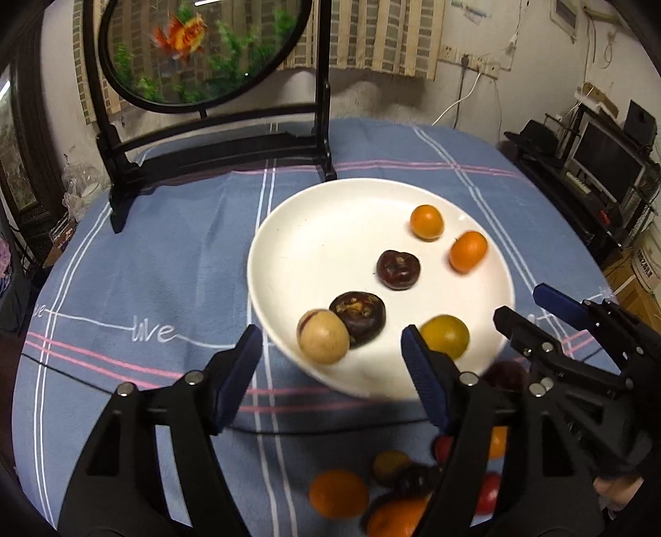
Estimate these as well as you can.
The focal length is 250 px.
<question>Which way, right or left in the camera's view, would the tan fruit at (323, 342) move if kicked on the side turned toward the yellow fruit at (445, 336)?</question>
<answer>Left.</answer>
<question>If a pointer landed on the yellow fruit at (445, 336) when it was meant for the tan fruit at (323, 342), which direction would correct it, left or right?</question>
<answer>Left.</answer>
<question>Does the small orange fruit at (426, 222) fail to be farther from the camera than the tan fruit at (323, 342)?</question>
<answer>No.</answer>
